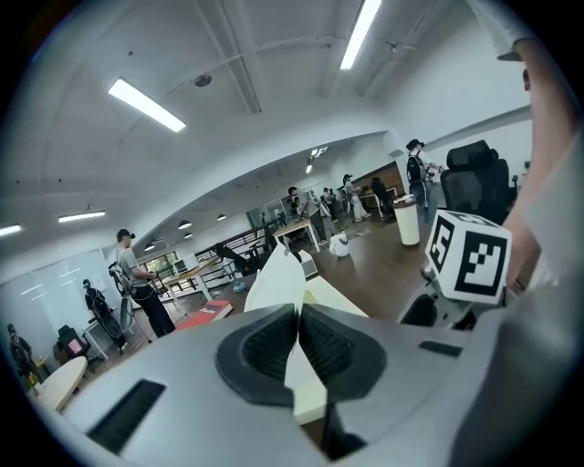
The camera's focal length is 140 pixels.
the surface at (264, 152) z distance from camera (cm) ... 250.6
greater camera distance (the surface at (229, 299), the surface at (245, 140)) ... surface at (245, 140)
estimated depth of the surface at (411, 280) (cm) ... 29.6
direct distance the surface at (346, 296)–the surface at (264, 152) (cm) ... 291.9
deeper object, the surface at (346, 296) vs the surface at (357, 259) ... surface at (357, 259)
